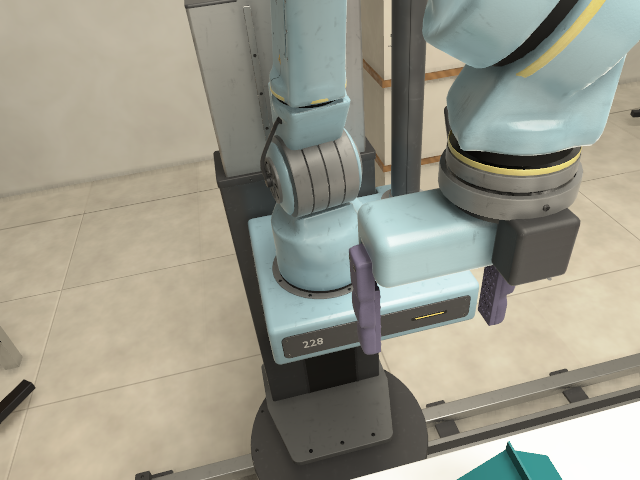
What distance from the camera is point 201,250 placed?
2.234 metres

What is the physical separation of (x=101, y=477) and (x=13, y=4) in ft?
6.930

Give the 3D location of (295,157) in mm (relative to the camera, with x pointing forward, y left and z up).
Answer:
(626, 31, 106)

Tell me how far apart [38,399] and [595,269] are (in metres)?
2.095

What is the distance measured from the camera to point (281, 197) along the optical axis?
0.658 m

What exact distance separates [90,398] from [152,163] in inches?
61.98

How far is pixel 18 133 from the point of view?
2.597 m

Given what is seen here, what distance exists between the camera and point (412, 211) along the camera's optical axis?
258 millimetres

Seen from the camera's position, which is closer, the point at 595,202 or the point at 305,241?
the point at 305,241

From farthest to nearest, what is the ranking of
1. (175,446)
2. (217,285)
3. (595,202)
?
1. (595,202)
2. (217,285)
3. (175,446)

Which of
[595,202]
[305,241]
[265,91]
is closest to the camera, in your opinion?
[305,241]

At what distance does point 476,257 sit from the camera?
0.258 m

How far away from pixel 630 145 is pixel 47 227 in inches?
121.83

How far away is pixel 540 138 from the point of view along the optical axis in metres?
0.211

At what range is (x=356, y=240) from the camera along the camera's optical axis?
0.709 meters

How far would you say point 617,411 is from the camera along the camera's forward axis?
2.060ft

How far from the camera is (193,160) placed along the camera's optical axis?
2906 mm

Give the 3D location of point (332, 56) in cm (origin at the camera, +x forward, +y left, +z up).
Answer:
(53.2, -1.4, 20.0)

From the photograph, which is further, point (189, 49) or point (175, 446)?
point (189, 49)

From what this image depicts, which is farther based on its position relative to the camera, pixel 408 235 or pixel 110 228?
pixel 110 228

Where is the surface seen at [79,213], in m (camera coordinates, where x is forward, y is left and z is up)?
(2.577, 1.267, 0.140)

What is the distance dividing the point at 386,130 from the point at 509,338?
2.888ft

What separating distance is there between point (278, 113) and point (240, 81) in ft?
0.698
